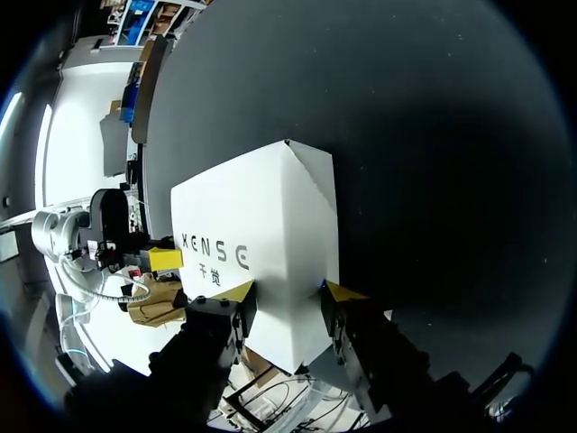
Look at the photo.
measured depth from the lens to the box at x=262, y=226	100 mm
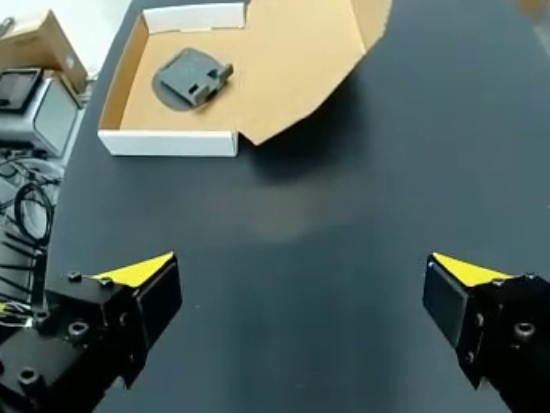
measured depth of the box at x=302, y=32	271 mm
